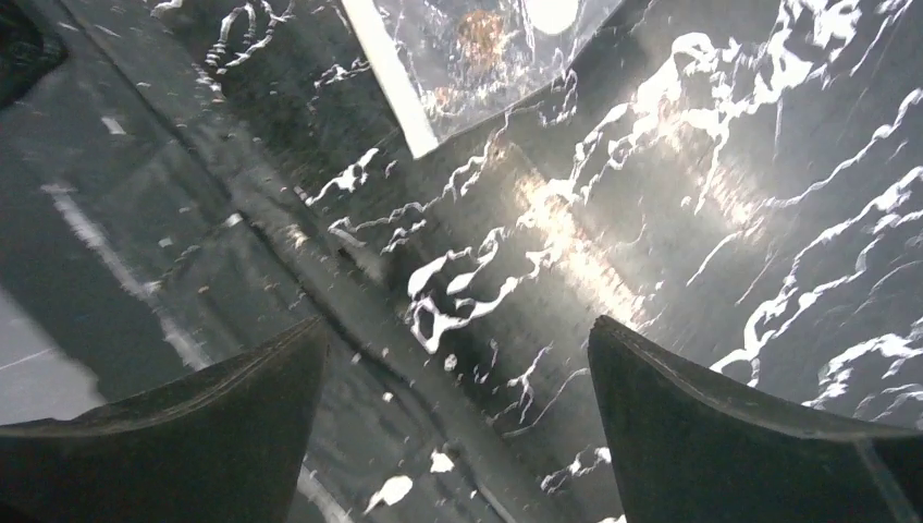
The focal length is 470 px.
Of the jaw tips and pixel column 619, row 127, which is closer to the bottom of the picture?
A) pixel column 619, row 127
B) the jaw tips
B

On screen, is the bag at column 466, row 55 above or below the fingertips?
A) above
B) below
A

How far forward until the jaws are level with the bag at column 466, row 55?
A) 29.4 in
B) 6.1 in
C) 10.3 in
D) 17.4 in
B

